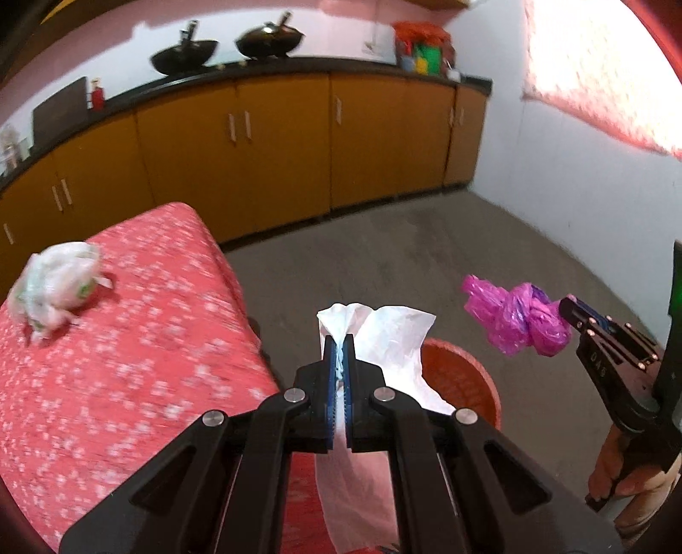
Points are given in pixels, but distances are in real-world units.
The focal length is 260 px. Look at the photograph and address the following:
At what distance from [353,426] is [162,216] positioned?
0.434 meters

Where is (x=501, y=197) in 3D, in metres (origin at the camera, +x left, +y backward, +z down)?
(-1.110, -1.510, -0.549)

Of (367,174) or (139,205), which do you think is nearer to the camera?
(139,205)

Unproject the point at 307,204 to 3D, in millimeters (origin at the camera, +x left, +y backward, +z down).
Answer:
(151, -1175, -335)

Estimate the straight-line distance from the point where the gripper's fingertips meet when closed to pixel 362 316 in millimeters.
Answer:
20

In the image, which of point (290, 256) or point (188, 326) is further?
point (290, 256)

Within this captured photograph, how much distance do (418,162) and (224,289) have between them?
1380 mm

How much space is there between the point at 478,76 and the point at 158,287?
2045 millimetres

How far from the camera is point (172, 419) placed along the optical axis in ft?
0.438

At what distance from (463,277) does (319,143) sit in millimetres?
819

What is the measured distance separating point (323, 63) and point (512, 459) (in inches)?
45.46

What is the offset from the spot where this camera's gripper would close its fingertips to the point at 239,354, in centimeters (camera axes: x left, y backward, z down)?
(7.9, -5.8, 2.6)

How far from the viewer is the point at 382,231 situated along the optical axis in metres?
1.250

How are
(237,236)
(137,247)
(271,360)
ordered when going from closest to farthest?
(137,247) → (271,360) → (237,236)

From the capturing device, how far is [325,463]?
93 millimetres

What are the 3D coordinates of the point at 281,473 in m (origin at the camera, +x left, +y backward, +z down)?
(0.013, -0.046, 0.044)

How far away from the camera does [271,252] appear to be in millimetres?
1121

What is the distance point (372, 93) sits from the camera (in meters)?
0.954

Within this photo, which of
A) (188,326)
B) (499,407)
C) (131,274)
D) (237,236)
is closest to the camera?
(188,326)

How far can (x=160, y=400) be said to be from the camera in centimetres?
14.3

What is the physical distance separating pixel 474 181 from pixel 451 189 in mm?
200

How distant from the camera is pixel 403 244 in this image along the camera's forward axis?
1169 mm

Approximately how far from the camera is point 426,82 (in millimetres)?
1016

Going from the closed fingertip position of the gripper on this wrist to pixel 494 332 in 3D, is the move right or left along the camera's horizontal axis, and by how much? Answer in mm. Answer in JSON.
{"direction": "right", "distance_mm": 140}

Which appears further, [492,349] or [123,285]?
[492,349]

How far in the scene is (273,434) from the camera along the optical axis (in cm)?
5.7

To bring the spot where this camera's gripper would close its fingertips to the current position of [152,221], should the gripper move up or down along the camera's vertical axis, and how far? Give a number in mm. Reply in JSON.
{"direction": "up", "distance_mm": 125}
